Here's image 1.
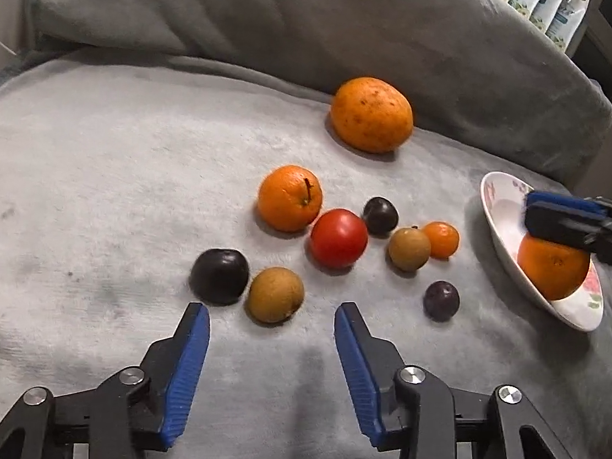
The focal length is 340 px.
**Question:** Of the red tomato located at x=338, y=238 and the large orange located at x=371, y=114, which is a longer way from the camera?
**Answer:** large orange

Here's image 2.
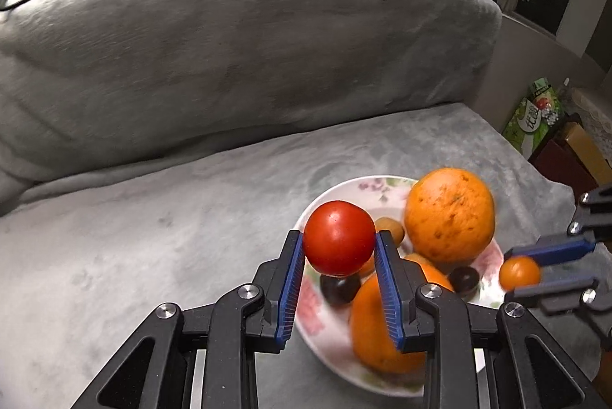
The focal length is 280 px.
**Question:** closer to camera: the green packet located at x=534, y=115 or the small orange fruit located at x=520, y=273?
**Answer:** small orange fruit

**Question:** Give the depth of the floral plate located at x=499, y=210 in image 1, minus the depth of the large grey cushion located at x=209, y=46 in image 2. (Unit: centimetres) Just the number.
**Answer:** 8

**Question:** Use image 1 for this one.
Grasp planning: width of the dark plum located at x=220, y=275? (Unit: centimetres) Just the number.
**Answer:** 3

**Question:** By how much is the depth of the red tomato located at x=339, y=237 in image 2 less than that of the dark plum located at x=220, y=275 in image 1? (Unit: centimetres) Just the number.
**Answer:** 4

